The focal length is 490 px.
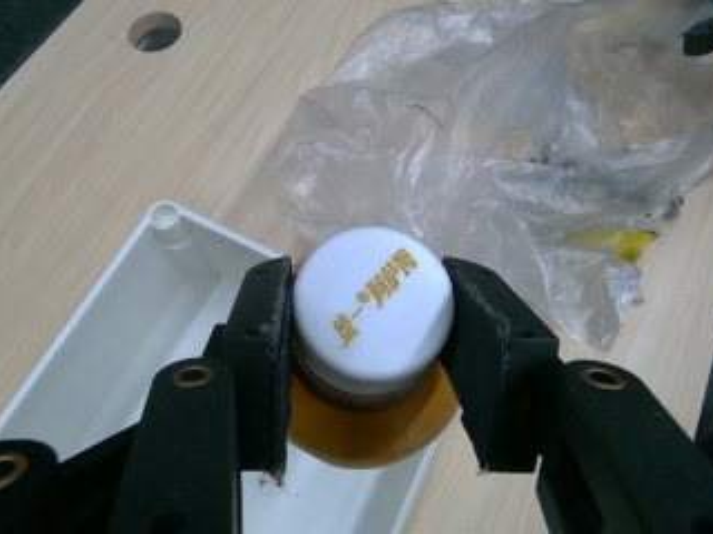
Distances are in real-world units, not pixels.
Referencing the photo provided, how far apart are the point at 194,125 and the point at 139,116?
0.050 m

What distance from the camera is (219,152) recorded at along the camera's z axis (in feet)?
1.279

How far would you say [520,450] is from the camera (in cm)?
8.0

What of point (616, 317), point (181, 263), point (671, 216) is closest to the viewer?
point (616, 317)

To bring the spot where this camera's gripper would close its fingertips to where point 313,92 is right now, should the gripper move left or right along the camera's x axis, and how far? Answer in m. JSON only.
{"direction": "left", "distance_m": 0.031}

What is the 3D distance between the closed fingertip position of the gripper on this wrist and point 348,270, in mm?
21

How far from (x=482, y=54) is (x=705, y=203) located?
0.690ft

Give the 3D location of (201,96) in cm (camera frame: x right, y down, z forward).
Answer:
(-13.4, -14.7, 40.9)

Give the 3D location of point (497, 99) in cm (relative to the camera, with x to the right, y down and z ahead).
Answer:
(9.2, -11.1, 32.4)

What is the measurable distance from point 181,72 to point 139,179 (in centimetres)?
11.1

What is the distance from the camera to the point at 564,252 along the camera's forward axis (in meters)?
0.254

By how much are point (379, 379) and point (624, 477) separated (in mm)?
42

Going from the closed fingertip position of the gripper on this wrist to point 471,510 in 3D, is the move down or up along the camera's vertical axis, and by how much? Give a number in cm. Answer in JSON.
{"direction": "down", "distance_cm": 14.4}

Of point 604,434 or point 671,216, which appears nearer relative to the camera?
point 604,434

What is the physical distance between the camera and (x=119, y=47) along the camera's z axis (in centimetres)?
42.6

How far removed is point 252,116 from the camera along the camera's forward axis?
0.403 metres

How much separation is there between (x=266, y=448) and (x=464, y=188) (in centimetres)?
23.8

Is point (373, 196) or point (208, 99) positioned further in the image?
point (208, 99)

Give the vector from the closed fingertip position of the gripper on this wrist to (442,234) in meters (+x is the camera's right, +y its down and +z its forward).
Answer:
(0.045, -0.026, 0.161)

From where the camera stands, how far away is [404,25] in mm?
356

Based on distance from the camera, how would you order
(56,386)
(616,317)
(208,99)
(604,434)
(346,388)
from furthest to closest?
(208,99), (56,386), (616,317), (346,388), (604,434)

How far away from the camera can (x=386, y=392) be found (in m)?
0.093

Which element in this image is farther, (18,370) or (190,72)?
(190,72)

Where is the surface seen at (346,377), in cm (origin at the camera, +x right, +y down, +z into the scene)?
(-0.2, 2.0, 8.8)

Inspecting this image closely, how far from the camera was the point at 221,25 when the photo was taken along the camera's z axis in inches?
17.26

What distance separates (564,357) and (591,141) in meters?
0.167

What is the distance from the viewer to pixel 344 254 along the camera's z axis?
0.096 metres
